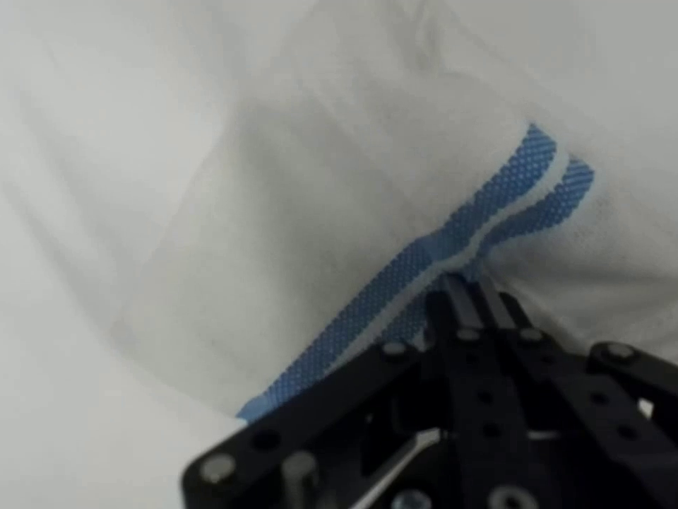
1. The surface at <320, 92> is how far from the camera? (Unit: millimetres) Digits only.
156
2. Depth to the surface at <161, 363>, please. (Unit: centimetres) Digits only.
20.7
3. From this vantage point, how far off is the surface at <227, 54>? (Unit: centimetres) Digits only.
16.3
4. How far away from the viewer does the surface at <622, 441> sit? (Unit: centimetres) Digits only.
8.6
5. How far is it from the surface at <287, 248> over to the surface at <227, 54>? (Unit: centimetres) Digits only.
6.3
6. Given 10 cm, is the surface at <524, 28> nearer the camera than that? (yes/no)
no
